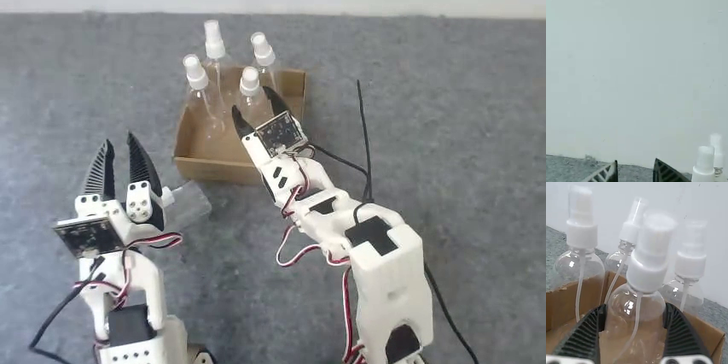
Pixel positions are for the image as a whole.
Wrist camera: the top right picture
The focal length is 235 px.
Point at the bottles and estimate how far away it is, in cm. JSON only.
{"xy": [704, 167], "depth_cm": 23.8}
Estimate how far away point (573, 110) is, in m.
0.505
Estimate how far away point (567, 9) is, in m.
0.450
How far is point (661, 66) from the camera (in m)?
0.448
